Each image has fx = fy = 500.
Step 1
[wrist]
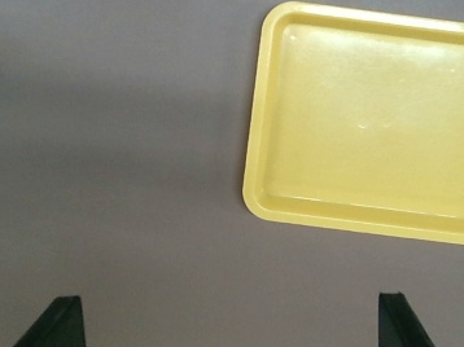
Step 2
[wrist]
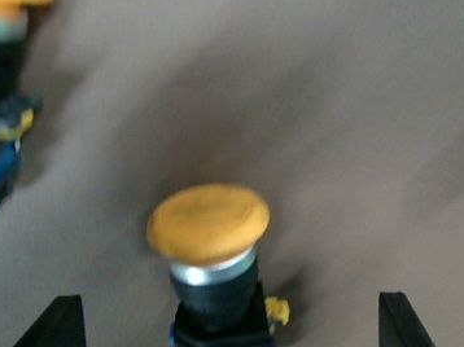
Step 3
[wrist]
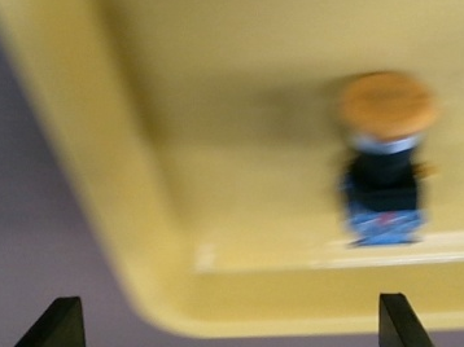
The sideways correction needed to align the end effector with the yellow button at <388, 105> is 6.2 centimetres right.
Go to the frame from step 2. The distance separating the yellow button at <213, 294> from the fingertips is 1.0 centimetres.
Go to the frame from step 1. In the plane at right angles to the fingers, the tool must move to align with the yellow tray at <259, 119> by 0.9 centimetres right and 1.1 centimetres up.
